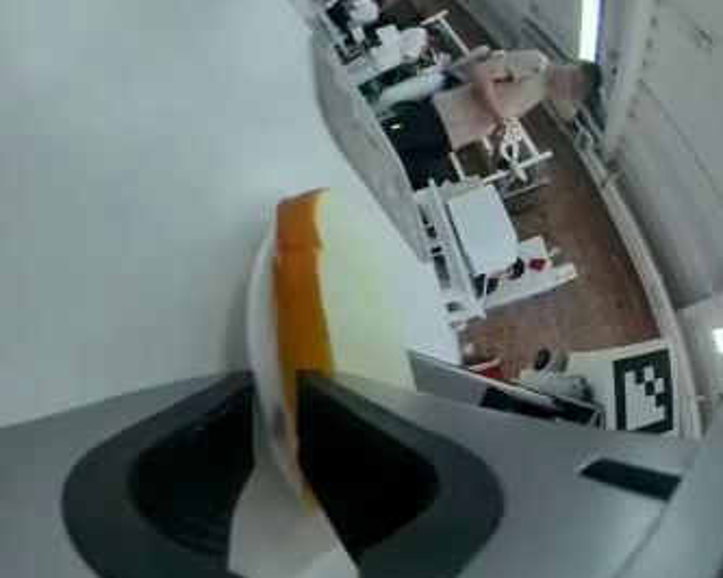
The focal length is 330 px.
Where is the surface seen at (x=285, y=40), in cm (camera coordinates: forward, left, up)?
(27.9, 7.0, 26.3)

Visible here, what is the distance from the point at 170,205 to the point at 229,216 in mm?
34

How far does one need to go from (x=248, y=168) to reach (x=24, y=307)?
0.131 m

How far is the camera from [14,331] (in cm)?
5.2

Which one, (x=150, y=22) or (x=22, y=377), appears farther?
(x=150, y=22)

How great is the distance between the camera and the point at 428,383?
0.211 metres

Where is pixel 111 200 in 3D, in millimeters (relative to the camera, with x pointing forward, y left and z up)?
(82, 79, 25)

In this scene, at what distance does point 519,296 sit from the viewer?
3366 millimetres

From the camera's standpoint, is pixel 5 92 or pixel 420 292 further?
pixel 420 292

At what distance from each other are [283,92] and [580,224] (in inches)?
173.48

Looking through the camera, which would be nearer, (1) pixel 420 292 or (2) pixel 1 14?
(2) pixel 1 14

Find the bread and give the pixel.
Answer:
[339, 298]

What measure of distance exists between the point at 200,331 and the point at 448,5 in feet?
20.457

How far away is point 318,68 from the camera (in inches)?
13.86

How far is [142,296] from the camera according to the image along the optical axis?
0.292 feet

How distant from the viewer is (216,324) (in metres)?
0.117

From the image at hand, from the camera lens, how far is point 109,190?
0.082 meters

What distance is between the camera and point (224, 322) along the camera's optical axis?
0.122 metres
